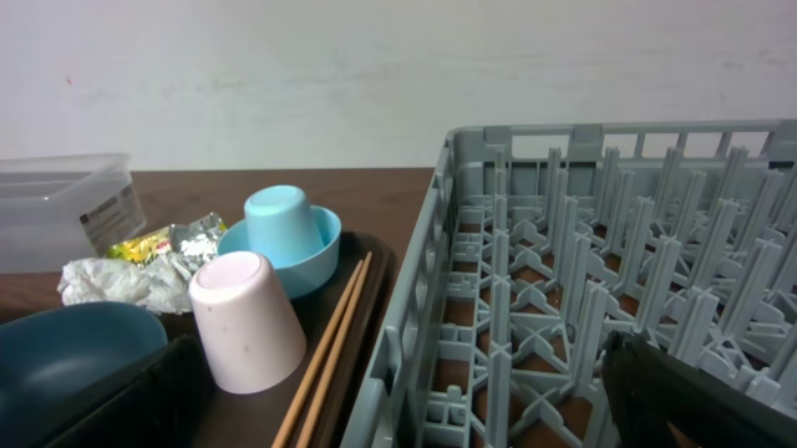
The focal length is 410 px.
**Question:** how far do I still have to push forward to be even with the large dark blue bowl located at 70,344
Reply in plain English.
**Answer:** Projected onto the approach axis, the distance from the fingertips to the large dark blue bowl comes to 18.6 centimeters.

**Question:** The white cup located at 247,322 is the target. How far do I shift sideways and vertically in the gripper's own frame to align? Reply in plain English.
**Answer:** The sideways and vertical offset from the gripper's axis to the white cup located at 247,322 is 9.8 centimeters left and 9.9 centimeters down.

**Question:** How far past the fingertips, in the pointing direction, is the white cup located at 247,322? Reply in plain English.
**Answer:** To be level with the white cup located at 247,322, the gripper must still advance 14.1 centimeters.

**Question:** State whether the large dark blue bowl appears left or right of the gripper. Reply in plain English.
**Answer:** To grasp the large dark blue bowl, the jaws have to slide left.

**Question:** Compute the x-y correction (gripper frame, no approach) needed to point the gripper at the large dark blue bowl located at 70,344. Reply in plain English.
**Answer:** To center the large dark blue bowl located at 70,344 on the tool axis, the gripper moves 27.0 centimeters left and 15.8 centimeters down.

